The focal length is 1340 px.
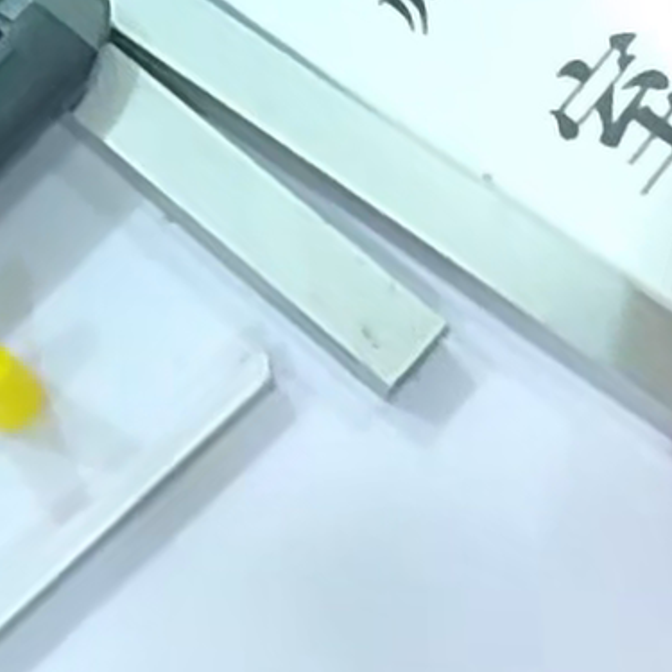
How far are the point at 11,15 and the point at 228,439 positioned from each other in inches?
5.32

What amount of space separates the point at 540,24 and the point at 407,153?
6.4cm

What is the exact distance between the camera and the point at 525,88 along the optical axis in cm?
40.4

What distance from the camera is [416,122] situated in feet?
1.300

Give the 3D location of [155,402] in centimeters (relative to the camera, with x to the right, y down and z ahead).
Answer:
(-5.0, 1.8, 37.3)

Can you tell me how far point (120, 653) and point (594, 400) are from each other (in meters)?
0.144

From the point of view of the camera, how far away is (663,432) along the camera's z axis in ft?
1.232

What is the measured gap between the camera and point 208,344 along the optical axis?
376 millimetres

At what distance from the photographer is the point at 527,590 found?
36.6cm

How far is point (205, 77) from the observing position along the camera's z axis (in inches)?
15.15

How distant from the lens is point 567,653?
36.3 cm

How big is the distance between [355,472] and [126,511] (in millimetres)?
63

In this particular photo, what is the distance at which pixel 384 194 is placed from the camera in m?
0.383

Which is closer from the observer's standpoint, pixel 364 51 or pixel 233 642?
pixel 233 642

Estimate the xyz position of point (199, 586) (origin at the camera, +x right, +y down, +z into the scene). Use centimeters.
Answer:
(-3.6, 6.6, 35.9)

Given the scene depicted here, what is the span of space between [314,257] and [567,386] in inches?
3.07

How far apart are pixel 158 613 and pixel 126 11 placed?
171 millimetres

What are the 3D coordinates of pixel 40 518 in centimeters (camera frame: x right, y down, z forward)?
(-7.9, 4.9, 35.9)

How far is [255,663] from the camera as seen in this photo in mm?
356

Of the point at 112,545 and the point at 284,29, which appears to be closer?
the point at 112,545

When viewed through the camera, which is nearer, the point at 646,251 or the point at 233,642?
the point at 233,642
